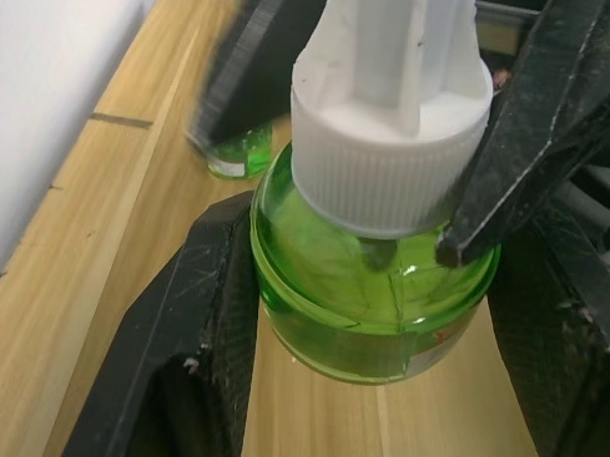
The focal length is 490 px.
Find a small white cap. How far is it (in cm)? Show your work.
Pixel: (393, 81)
Opposite edges: (300, 56), (479, 56)
Size in pixels = 479 − 300 = 179 px
True size ≈ 2.1 cm
Depth = focal length × true size ÷ size in pixels = 490 × 2.1 ÷ 179 = 5.7 cm
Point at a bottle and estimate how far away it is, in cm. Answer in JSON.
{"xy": [354, 201], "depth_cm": 6.0}
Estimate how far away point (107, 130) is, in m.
0.34
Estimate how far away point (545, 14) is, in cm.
7.4
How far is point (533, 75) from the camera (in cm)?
6.6
